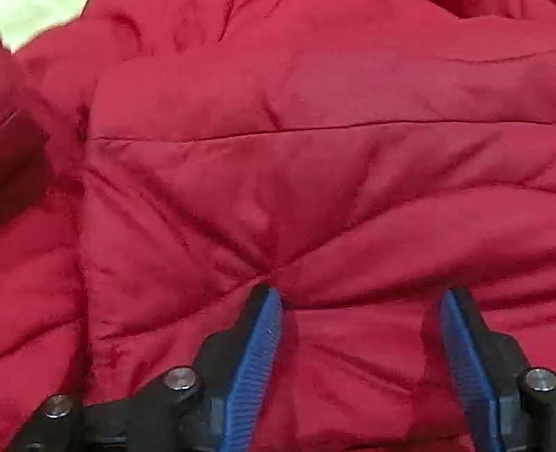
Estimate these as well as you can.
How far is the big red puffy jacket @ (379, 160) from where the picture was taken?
Around 4.5 in
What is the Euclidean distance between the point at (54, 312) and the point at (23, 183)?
Around 1.4 in
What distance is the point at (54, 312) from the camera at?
Around 4.1 in
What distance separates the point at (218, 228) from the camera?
Around 4.6 in
